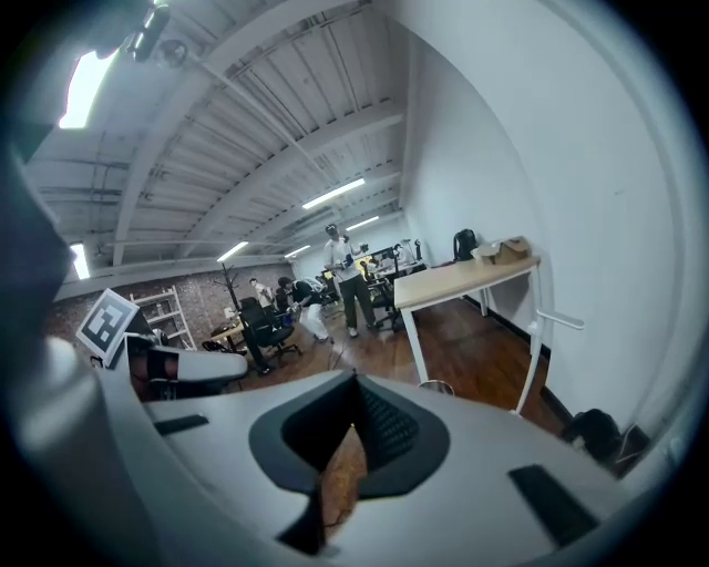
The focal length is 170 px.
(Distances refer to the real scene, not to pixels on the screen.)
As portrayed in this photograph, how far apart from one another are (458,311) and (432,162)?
2.068 metres

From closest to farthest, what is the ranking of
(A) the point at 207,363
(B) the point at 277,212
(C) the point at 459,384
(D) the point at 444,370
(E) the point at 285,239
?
(A) the point at 207,363 → (C) the point at 459,384 → (D) the point at 444,370 → (B) the point at 277,212 → (E) the point at 285,239

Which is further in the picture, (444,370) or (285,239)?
(285,239)

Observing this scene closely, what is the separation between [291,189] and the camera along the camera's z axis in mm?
3153

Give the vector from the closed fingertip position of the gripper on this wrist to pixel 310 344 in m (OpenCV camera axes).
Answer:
(-0.780, 1.103, 2.754)

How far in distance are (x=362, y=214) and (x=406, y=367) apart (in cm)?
464.3

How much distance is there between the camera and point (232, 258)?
4.438m

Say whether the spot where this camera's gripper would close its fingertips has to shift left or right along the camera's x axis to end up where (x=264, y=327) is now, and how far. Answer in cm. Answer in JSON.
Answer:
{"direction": "left", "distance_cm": 132.8}

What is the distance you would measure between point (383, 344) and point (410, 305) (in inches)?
49.64

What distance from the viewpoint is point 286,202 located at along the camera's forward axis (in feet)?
11.676

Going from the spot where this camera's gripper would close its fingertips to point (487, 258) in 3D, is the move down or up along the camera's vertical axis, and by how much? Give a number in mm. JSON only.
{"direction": "up", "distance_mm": 221}

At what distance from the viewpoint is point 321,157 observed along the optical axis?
2482 millimetres

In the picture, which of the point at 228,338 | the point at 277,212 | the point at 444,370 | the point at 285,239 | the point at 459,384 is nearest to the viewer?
the point at 459,384

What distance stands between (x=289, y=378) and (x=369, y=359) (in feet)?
3.493

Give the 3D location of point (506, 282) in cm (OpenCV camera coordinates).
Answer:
(137.9, 1.5, 119.7)

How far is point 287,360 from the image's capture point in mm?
2457

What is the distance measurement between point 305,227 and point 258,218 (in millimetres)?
1460

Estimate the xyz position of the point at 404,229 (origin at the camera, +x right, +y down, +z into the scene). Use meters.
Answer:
(1.576, -1.603, 4.942)

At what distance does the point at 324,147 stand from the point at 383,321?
2.818 m

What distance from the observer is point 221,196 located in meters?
2.298

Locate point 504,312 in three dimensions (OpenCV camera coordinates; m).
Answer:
(1.514, 0.319, 1.329)

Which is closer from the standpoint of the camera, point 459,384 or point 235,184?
point 459,384

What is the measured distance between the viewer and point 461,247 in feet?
5.179

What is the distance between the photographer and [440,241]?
2833 millimetres

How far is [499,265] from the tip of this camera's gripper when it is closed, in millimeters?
1326

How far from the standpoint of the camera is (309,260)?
5201mm

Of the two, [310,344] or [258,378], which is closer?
[258,378]
